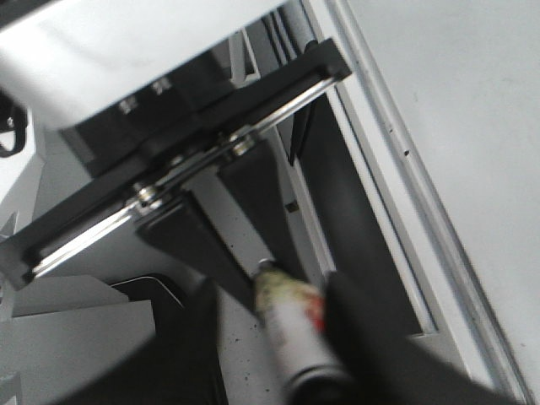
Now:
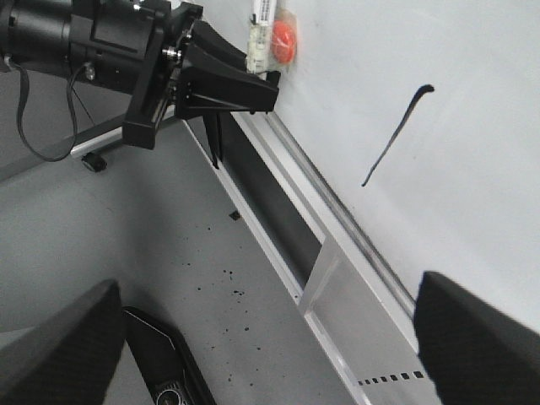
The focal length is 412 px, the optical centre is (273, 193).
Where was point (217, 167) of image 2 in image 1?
[292, 163]
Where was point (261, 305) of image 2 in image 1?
hidden
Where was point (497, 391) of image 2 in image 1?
on the gripper
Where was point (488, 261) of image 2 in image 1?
out of view
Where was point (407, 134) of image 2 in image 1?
out of view
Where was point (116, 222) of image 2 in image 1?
hidden
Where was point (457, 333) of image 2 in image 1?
on the gripper
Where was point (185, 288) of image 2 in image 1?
hidden
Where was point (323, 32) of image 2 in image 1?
out of view
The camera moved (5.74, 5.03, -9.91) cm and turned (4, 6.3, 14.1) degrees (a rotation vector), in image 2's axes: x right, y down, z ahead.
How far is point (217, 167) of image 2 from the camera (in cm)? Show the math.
Same point in image 1: (292, 163)
Lens distortion: small
With the camera's turn undone = (292, 163) rotated by (-4, -6.3, -14.1) degrees = (243, 193)
Disparity in x = 243 - 217 = 26 px
Pixels from centre = 243 - 273 = -30 px
Depth = (focal length * move right - pixels from centre * move ahead) / disparity = (412 * 5.74 - (-30) * (-9.91)) / 26 = (2364.88 - 297.3) / 26 = 2067.58 / 26 = 79.5 cm
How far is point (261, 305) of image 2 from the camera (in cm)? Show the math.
Same point in image 1: hidden, so can't triangulate
Depth by eye: about 110.5 cm
